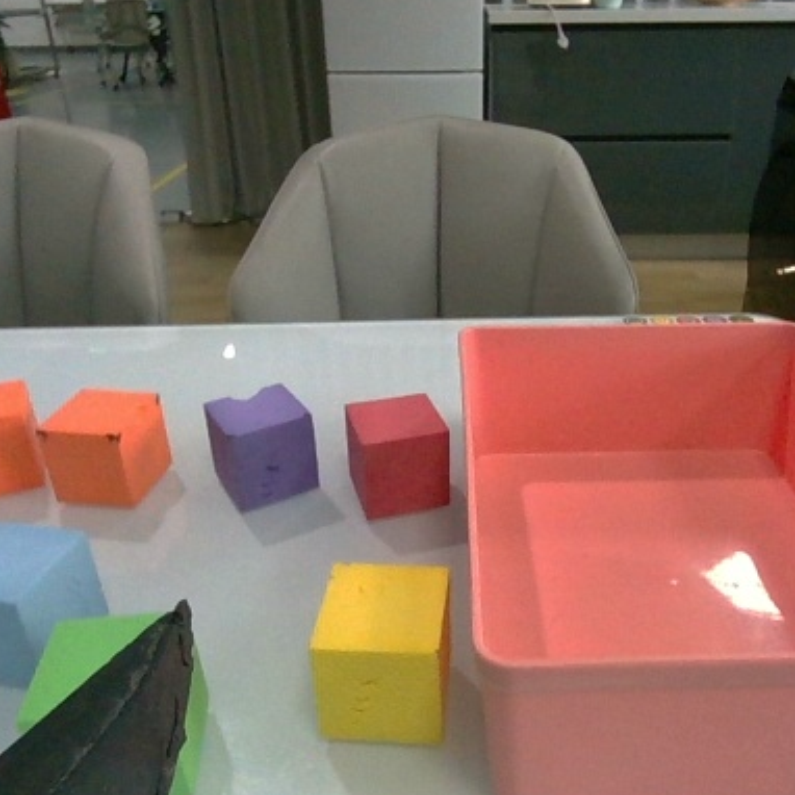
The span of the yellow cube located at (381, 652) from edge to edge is 62 mm.
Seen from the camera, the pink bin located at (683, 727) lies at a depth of 329 mm.
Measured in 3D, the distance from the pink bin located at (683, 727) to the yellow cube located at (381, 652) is 132 mm.
